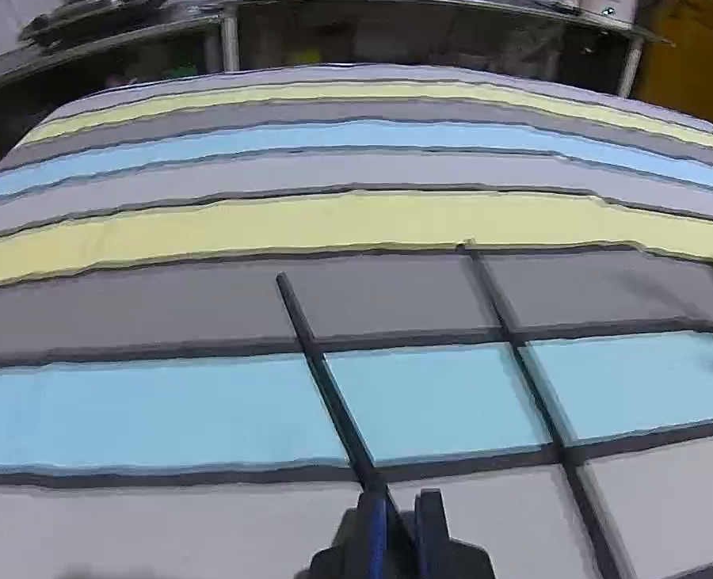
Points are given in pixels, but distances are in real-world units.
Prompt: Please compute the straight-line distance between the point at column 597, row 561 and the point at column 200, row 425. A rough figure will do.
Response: 13cm

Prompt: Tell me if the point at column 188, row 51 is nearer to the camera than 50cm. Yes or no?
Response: No

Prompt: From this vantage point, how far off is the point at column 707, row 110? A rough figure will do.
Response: 127cm

